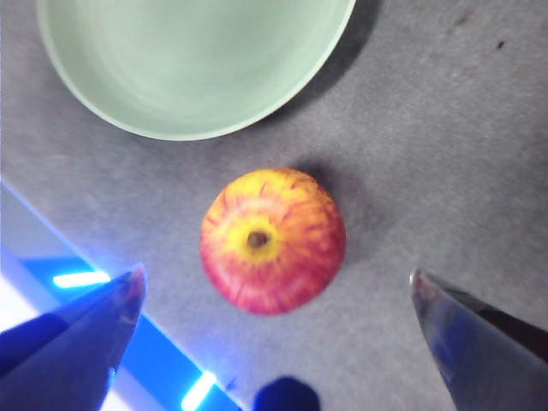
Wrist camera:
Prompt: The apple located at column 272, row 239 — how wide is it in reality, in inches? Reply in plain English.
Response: The true width of the apple located at column 272, row 239 is 2.6 in.

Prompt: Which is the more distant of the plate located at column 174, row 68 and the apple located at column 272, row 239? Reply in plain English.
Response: As for the plate located at column 174, row 68 and the apple located at column 272, row 239, the farther away is the plate.

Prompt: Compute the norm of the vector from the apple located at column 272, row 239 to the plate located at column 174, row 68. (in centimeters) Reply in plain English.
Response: The straight-line distance between the apple located at column 272, row 239 and the plate located at column 174, row 68 is 14.4 cm.

